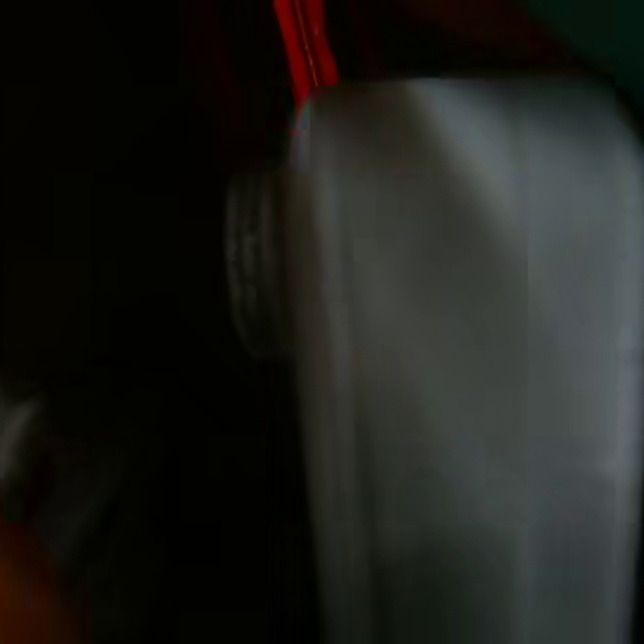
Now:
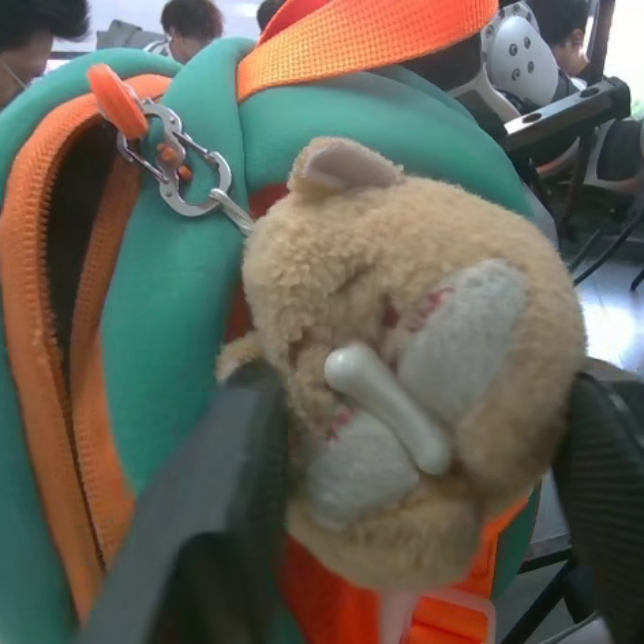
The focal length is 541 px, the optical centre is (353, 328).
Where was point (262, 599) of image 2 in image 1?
on the gripper
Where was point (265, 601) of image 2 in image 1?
on the gripper
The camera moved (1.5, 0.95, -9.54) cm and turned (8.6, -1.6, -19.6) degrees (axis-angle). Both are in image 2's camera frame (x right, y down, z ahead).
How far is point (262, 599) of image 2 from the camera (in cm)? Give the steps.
Same point in image 1: it moves with the camera, so can't triangulate
Depth: about 6.9 cm
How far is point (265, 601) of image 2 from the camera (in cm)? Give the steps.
Same point in image 1: it moves with the camera, so can't triangulate
Depth: about 7.0 cm
